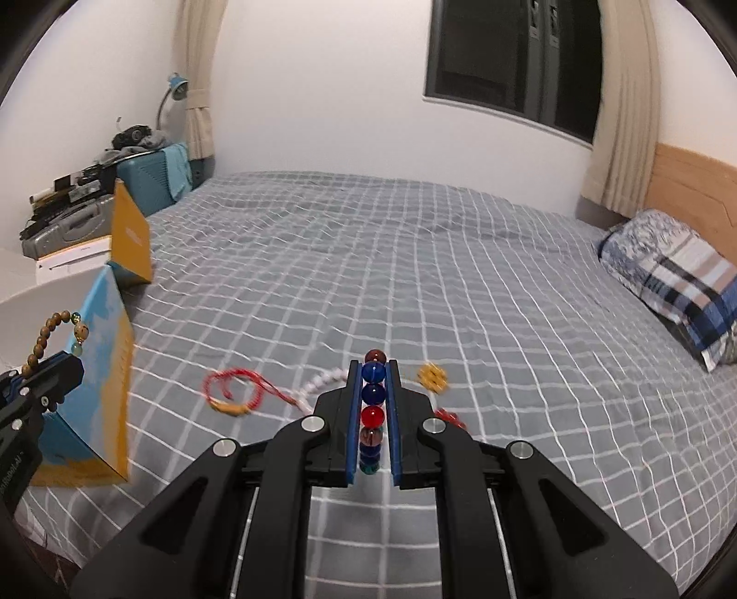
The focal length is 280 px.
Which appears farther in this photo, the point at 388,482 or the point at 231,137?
the point at 231,137

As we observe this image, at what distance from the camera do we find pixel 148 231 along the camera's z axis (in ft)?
1.376

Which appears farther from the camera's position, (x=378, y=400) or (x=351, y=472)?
(x=378, y=400)

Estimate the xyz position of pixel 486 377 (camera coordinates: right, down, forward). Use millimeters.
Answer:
(134, 94, 320)

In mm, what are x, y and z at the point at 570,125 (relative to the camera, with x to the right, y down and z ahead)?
(882, -798, 887)

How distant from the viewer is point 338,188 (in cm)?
99.7

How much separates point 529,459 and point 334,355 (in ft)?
0.942

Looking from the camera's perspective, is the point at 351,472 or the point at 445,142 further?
the point at 445,142

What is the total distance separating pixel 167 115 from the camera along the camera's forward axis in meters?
0.889

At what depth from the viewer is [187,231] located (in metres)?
0.670

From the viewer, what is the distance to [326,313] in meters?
0.410

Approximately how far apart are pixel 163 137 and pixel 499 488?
1402 millimetres

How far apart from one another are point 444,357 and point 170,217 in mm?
949

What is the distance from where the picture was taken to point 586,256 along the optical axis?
77.8 cm

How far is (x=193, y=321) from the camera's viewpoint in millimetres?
348

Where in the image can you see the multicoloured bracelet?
[373,405]

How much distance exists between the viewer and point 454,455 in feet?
0.213

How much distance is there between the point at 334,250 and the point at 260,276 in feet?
0.655
